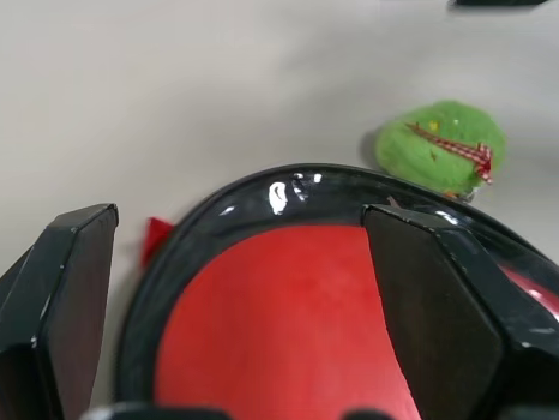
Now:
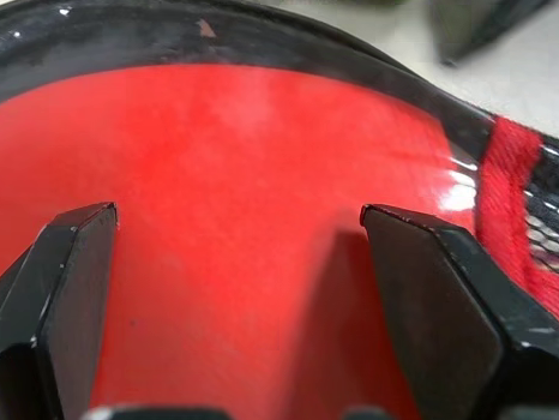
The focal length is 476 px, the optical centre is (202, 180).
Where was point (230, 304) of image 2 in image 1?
[280, 334]
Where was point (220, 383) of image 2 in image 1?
[267, 377]
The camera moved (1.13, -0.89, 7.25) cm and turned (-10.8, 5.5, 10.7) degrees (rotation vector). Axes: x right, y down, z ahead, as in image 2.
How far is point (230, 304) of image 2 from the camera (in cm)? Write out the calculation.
Match in image 1: (280, 334)
Lens distortion: small
Without the rotation = (280, 334) rotated by (10.8, -5.5, -10.7) degrees = (249, 227)
Parallax in y = 227 - 304 = -77 px
Pixels from centre = 227 - 180 = 47 px
Depth = (focal length × move down - pixels from centre × move ahead) / parallax = (476 × (-0.89) - 47 × 7.25) / (-77) = (-423.64 - 340.75) / (-77) = -764.39 / (-77) = 9.9 cm
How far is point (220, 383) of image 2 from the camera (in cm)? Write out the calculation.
Match in image 1: (267, 377)
Lens distortion: small
Without the rotation = (267, 377) rotated by (10.8, -5.5, -10.7) degrees = (244, 267)
Parallax in y = 267 - 383 = -116 px
Pixels from centre = 267 - 180 = 87 px
Depth = (focal length × move down - pixels from centre × move ahead) / parallax = (476 × (-0.89) - 87 × 7.25) / (-116) = (-423.64 - 630.75) / (-116) = -1054.39 / (-116) = 9.1 cm
